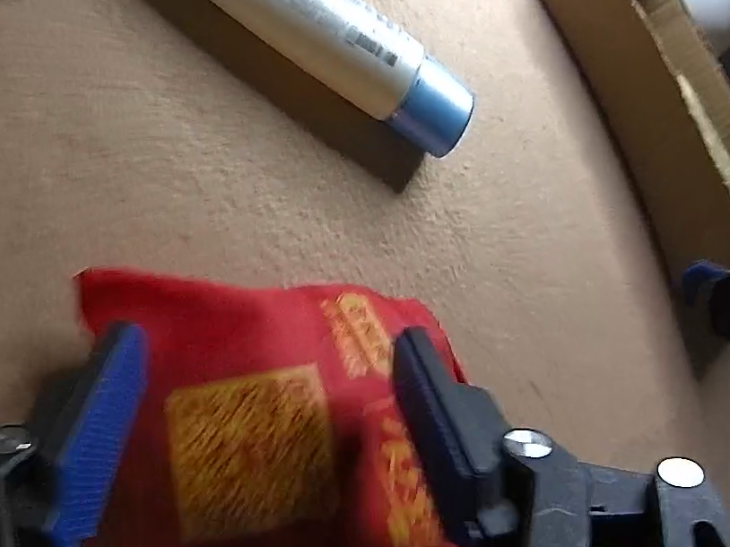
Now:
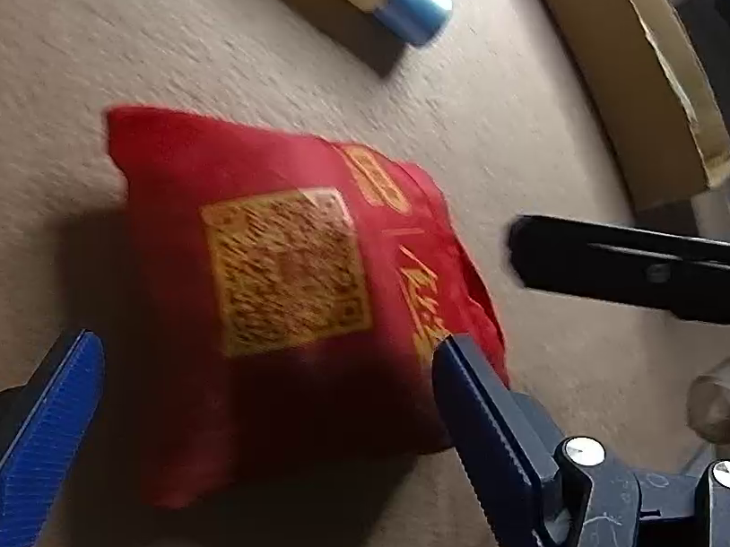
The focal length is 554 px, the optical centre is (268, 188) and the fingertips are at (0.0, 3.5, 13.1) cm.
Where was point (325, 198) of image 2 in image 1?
[298, 380]
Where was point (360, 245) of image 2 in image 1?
[333, 426]
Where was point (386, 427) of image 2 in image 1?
out of view
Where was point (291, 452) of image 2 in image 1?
out of view
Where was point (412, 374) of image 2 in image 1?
out of view
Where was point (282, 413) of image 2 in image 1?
out of view
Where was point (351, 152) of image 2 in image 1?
[343, 302]
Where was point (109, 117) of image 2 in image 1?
[80, 280]
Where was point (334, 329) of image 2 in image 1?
[300, 516]
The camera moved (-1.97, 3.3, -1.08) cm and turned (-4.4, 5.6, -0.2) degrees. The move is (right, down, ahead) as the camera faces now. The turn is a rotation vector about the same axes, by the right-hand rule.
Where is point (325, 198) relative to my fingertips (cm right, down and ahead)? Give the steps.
In image 1: (298, 380)
Lens distortion: small
Corrected for the turn = (298, 380) rotated by (4.4, -5.6, 0.2) degrees = (243, 333)
Parallax in y = 333 − 198 = 135 px
Pixels from centre = 333 − 188 = 145 px
Depth = (focal length × move down − pixels from centre × move ahead) ÷ parallax = (554 × 3.3 − 145 × (-1.08)) ÷ 135 = (1828.2 − (-156.6)) ÷ 135 = 1984.8 ÷ 135 = 14.7 cm
Right of the camera = (x − centre x) × depth ÷ focal length = (325 − 268) × 14.7 ÷ 554 = 1.5 cm
Down from the camera = (y − centre y) × depth ÷ focal length = (198 − 188) × 14.7 ÷ 554 = 0.3 cm
Offset = (right, down, depth) − fingertips = (1.5, 0.3, 14.7) − (0.0, 3.5, 13.1) = (1.5, -3.2, 1.6) cm
Between the fingers? no
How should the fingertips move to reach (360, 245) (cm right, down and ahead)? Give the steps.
In image 1: (333, 426)
Lens distortion: too large to triangulate
Estimated depth ≈ 13.8 cm
Right of the camera = (x − centre x) × depth ÷ focal length = (360 − 268) × 13.8 ÷ 554 = 2.3 cm
Down from the camera = (y − centre y) × depth ÷ focal length = (245 − 188) × 13.8 ÷ 554 = 1.4 cm
Offset = (right, down, depth) − fingertips = (2.3, 1.4, 13.8) − (0.0, 3.5, 13.1) = (2.3, -2.1, 0.7) cm
Between the fingers? maybe
